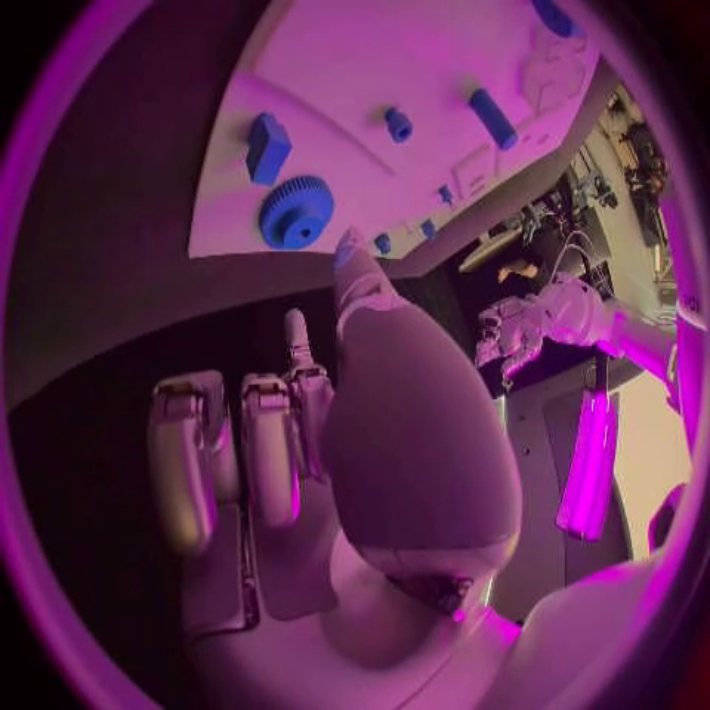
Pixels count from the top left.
Depth of the spot at (x=367, y=166) from the viewer? A rough figure will do. Spell it out.
=> Thirteen centimetres
Which is nearer in depth, the spot at (x=456, y=213) or the spot at (x=252, y=167)?
=> The spot at (x=252, y=167)
quick q: the spot at (x=207, y=237) farther from cam than the spot at (x=491, y=172)?
=> No
distance camera the spot at (x=342, y=218)
A rough figure will do. Spell it out.
=> Nineteen centimetres
What's the 3D distance the spot at (x=491, y=172) to the spot at (x=521, y=414)? A rough figure will do. Spell it out.
=> Two hundred sixty-two centimetres
Length of the straight line joining the spot at (x=252, y=167) and the spot at (x=456, y=213)? A rough figure will do. Spell it out.
=> Thirty-seven centimetres
From the camera, how far is the spot at (x=521, y=414)? A rough figure will do. Spell it out.
=> One hundred eighty-four centimetres
Work out how far the spot at (x=207, y=237) is from the spot at (x=367, y=166). A rough figure will do. Spell it out.
=> Thirteen centimetres
